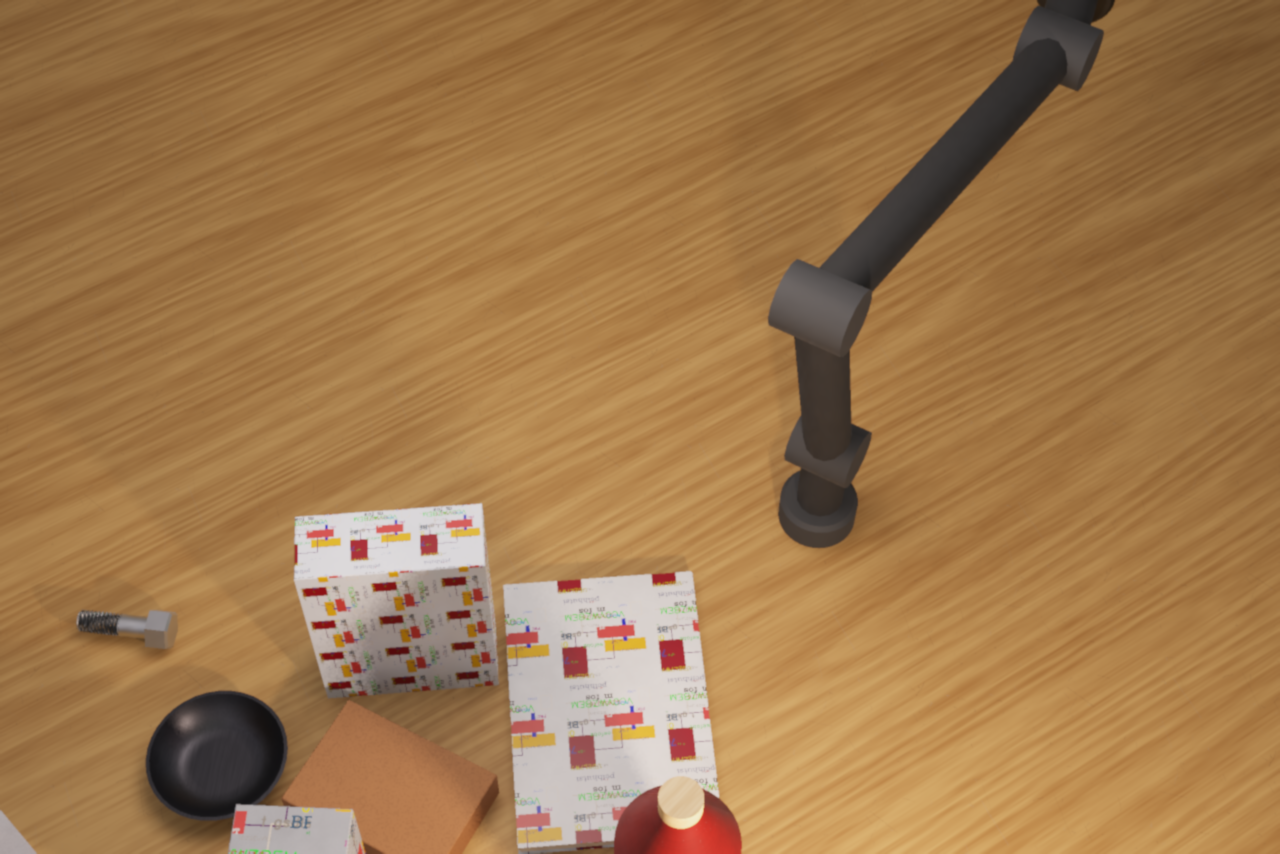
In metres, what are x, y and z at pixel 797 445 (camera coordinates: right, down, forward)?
(0.134, 0.016, 1.597)

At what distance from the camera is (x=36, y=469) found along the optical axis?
173.1 centimetres

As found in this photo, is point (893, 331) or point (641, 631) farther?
point (893, 331)

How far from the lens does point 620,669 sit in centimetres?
160.7

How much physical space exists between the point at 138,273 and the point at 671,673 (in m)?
0.686

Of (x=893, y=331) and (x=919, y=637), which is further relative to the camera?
(x=893, y=331)

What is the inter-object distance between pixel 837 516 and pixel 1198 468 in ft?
1.158

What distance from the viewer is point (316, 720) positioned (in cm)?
159.3

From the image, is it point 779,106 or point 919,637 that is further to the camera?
point 779,106

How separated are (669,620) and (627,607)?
0.127ft

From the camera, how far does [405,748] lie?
153.8cm

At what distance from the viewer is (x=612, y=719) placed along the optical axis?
5.185 feet

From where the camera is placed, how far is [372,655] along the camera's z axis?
60.91 inches

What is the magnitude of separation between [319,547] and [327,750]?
0.192 m

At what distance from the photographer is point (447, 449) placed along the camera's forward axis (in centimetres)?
174.9

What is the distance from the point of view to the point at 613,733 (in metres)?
1.573

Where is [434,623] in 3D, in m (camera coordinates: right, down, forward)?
(-0.165, 0.158, 1.512)
